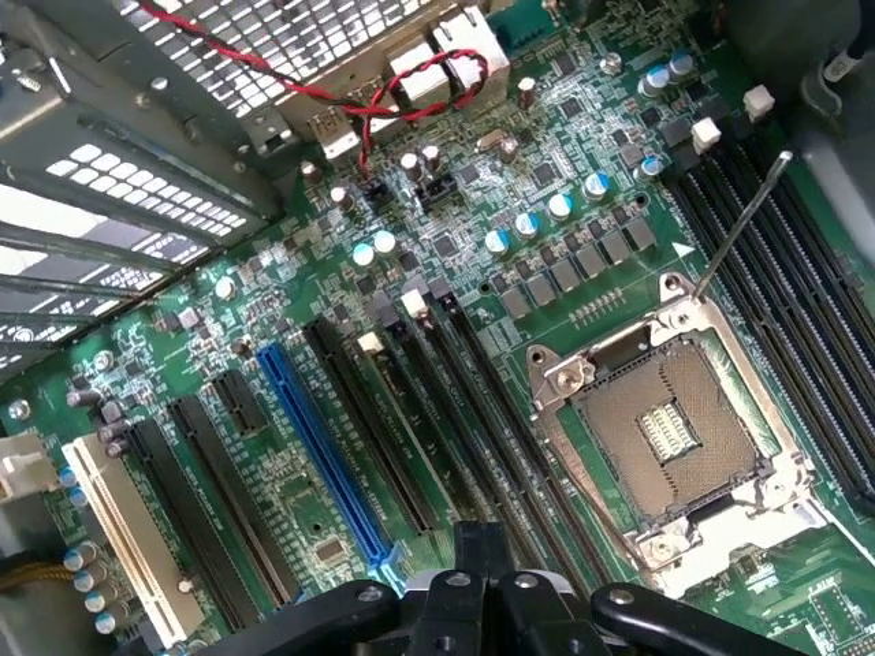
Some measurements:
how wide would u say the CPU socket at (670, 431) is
8.0 cm

